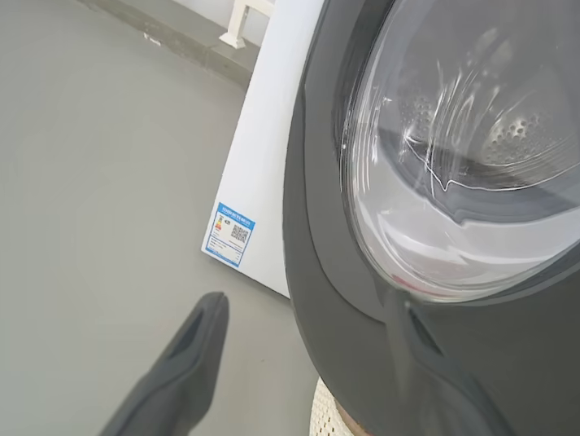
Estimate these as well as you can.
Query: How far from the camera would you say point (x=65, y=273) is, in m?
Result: 0.651 m.
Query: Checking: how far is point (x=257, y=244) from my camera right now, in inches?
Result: 27.7 in.
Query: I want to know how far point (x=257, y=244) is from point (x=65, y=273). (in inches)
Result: 12.5 in.
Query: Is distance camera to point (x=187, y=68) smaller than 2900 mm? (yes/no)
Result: Yes.
